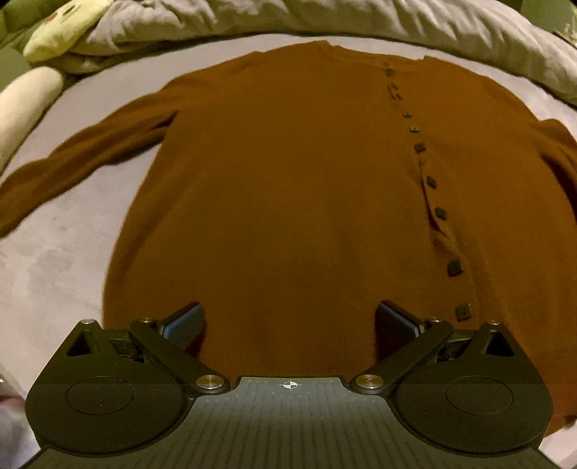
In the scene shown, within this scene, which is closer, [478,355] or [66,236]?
[478,355]

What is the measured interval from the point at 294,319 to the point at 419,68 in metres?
0.393

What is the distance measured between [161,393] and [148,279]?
13.6cm

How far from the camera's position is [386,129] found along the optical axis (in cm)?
23.0

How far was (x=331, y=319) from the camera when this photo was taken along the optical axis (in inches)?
5.94

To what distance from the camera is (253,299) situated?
16.2 centimetres

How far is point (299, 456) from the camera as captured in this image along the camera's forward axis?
3.9 centimetres

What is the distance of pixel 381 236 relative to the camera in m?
0.172

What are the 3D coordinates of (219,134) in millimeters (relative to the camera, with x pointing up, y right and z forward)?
(98, -65, 236)

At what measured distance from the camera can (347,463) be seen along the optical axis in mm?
36

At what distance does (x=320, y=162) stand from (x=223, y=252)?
0.340 feet

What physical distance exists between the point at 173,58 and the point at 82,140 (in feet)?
0.908

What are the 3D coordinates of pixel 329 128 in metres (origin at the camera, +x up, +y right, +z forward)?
(0.102, 0.038, 0.233)

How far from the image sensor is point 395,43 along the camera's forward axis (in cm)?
39.1

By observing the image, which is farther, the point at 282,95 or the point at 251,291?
the point at 282,95

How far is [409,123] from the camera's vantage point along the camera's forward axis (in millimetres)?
236

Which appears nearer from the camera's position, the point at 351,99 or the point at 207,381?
the point at 207,381

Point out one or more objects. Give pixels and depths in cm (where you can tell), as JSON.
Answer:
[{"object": "lilac bed cover", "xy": [65, 252], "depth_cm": 19.1}, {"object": "crumpled grey duvet", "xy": [360, 18], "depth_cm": 37.5}, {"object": "cream pillow", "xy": [25, 105]}, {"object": "pale plush toy", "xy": [61, 32]}, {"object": "rust-brown cardigan", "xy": [288, 180], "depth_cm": 20.2}]
